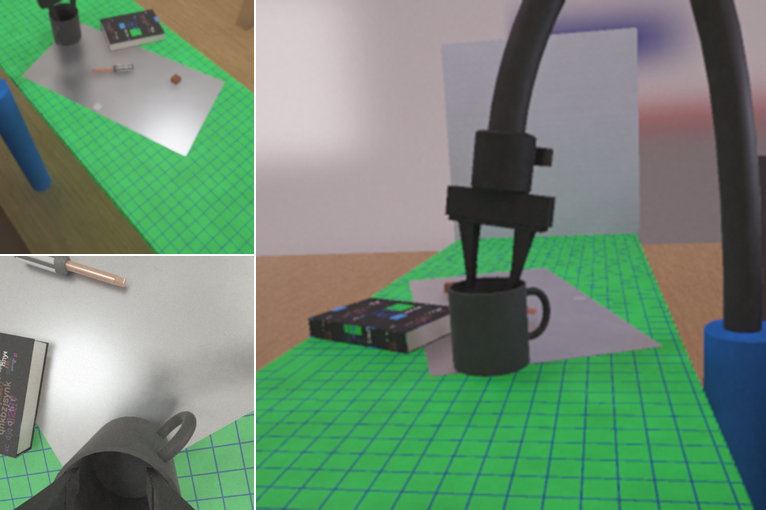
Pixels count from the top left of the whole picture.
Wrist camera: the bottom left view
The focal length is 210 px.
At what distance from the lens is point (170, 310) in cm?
21.6

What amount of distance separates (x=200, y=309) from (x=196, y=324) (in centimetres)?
1.6

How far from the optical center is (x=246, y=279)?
205 mm

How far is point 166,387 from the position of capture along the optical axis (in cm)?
22.0

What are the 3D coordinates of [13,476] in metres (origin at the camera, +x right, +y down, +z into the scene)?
(-0.136, 0.112, 0.250)

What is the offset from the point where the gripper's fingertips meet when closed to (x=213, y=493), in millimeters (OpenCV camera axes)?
(100, 47, 72)

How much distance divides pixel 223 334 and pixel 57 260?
0.181 m

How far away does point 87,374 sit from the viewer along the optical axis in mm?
231

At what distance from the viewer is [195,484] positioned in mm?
222

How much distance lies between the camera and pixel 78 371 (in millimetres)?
232

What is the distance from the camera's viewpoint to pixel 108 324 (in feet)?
0.739

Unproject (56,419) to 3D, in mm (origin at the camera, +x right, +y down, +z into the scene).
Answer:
(-80, 42, 239)

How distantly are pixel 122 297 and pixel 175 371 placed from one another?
0.095 m

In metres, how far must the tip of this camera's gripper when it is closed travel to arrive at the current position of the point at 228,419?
0.134

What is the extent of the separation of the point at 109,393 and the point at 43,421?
85 mm

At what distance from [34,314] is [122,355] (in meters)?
0.112

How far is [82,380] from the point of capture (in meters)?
0.232

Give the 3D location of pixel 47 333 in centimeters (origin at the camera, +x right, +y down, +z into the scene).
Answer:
(-8.9, -5.5, 23.5)

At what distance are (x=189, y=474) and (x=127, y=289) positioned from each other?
0.205 metres

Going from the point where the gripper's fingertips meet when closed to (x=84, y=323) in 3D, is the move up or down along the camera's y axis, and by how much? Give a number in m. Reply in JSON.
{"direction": "up", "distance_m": 0.132}

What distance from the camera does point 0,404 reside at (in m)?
0.216
